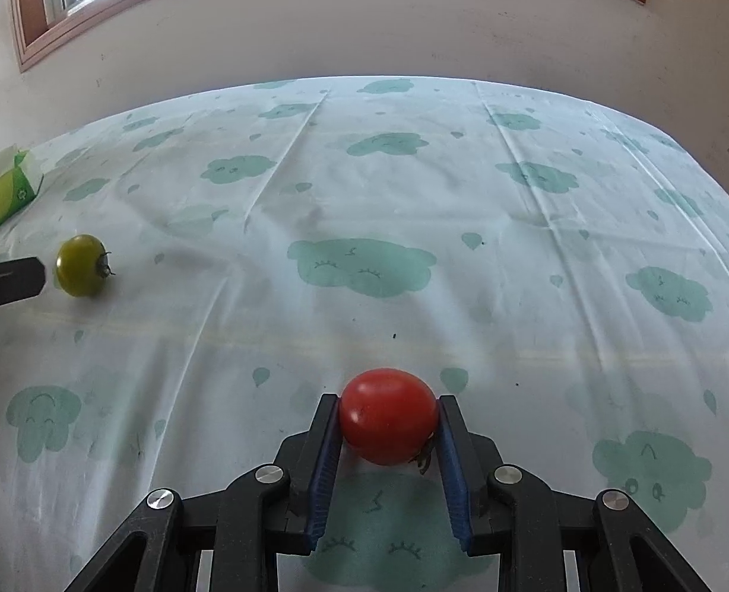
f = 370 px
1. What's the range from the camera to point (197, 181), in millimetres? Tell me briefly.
About 254 mm.
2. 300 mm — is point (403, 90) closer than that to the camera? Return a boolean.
False
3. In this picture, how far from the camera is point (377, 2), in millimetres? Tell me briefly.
506 mm, roughly.
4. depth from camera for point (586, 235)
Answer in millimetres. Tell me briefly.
Close to 194 mm.
